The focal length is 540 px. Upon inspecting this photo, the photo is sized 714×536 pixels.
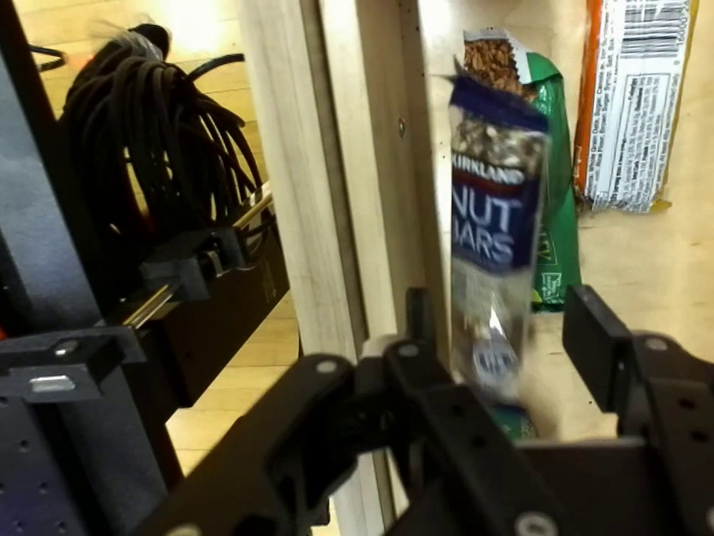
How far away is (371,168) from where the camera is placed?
0.617 ft

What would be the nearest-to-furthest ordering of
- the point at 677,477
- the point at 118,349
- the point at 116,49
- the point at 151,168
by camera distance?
the point at 677,477, the point at 118,349, the point at 151,168, the point at 116,49

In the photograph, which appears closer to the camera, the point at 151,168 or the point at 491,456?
the point at 491,456

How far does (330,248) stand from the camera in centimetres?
18.6

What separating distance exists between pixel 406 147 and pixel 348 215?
0.073m

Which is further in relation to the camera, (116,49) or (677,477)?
(116,49)

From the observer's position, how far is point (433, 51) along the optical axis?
10.01 inches

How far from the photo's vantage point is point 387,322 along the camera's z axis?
210 millimetres

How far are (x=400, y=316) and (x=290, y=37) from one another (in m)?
0.109

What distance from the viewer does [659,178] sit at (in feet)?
0.745

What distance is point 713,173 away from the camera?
0.244m

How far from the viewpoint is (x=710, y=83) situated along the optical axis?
231 mm

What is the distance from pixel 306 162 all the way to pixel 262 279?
0.419 m

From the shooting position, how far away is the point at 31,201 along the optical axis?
234mm

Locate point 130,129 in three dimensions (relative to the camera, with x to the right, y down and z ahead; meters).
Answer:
(-0.123, -0.076, 0.308)

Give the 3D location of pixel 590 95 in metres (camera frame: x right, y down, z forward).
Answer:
(0.099, -0.073, 0.222)

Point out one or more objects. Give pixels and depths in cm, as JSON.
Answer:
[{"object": "green snack wrapper", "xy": [558, 246], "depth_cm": 24.0}]

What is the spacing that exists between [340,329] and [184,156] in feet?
0.654
